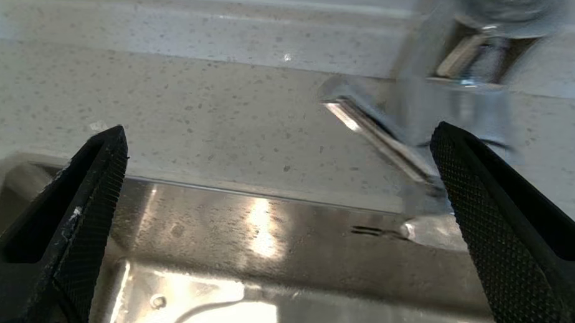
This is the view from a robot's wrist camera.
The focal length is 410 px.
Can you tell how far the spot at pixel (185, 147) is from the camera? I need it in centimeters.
27.8 cm.
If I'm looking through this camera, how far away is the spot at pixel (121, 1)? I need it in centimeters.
26.7 cm.
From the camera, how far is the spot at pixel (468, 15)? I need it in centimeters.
17.9 cm.
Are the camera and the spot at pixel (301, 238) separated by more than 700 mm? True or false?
False.
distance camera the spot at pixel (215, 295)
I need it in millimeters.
437 mm.
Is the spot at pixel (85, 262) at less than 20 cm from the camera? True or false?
True.
